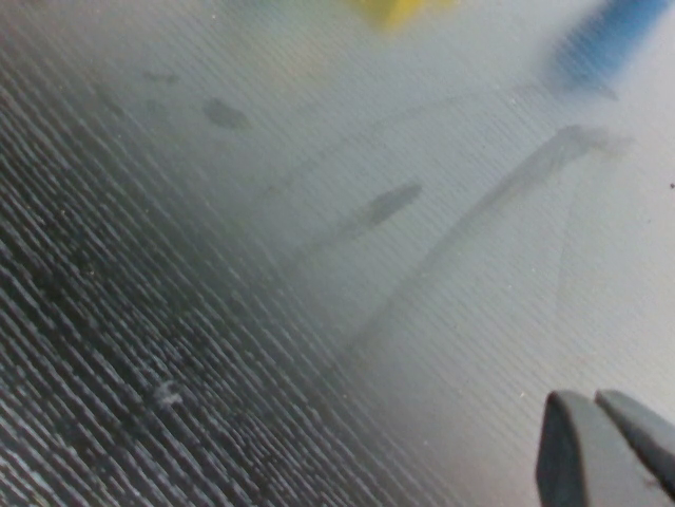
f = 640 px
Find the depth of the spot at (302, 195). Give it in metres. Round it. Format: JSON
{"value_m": 0.24}
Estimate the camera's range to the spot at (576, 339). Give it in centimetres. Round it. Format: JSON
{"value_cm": 27}
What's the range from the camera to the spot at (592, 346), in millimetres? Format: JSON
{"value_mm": 269}
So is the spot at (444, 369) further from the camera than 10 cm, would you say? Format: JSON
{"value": true}
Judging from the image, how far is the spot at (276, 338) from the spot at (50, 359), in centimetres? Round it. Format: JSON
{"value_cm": 7}
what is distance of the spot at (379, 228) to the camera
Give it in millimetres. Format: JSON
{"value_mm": 246}
